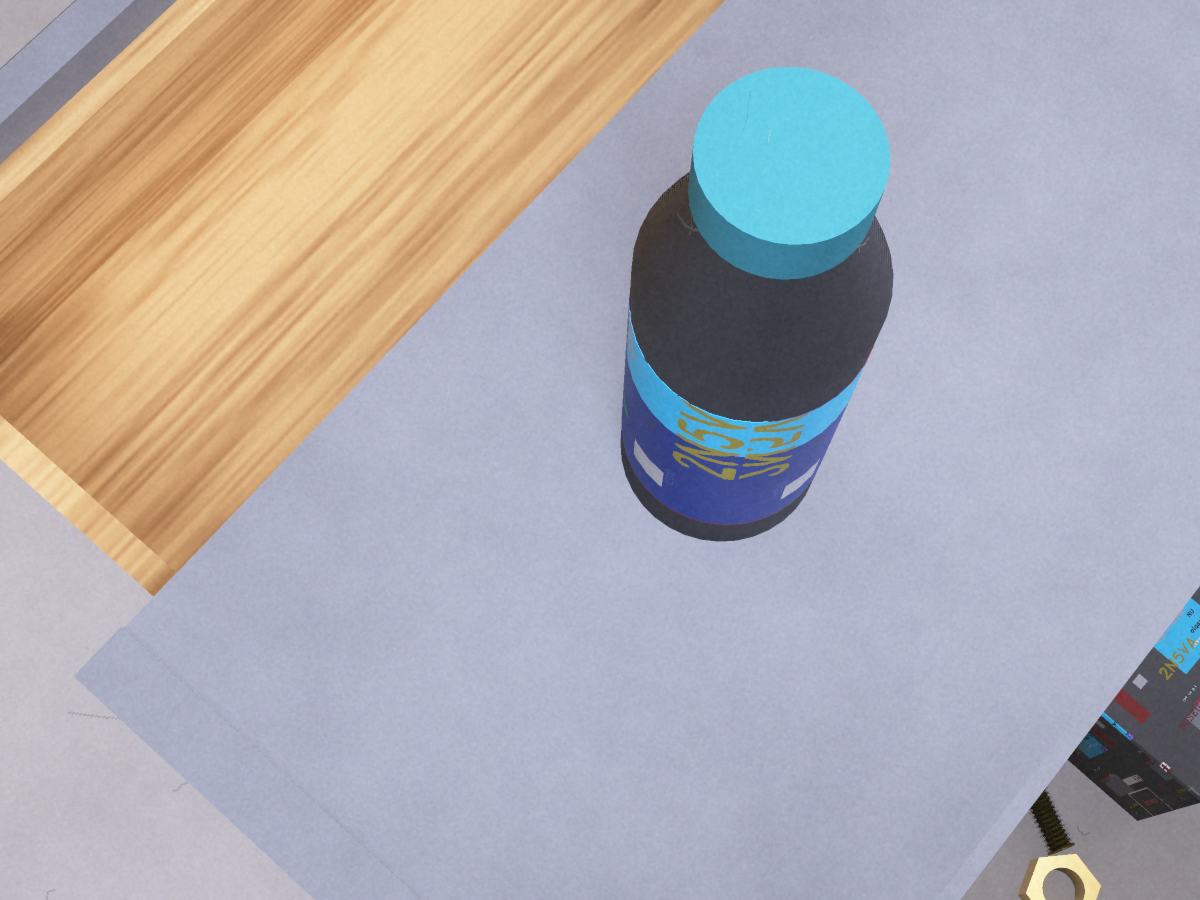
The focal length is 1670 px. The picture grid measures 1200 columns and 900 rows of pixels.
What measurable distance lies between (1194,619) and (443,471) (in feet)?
1.149

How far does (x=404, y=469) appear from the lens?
390mm

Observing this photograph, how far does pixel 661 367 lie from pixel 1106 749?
402 mm

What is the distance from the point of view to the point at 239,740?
1.214ft

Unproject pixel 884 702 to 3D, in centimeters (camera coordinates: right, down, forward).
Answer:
(6.4, 5.6, 37.4)

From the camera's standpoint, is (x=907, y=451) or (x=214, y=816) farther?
(x=214, y=816)

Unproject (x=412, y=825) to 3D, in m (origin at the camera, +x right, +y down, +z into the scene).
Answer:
(-0.041, 0.082, 0.365)

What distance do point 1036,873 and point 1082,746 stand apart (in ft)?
0.173

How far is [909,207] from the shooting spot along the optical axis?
1.349 ft

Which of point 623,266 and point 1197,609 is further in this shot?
point 1197,609

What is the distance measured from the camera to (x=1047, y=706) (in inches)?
14.73

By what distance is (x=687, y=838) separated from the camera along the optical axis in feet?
1.197

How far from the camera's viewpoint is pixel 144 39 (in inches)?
18.09

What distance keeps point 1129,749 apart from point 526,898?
13.02 inches

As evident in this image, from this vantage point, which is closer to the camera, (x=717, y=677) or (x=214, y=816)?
(x=717, y=677)

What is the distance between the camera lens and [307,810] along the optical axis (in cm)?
36.6

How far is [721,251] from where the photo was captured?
0.261 m
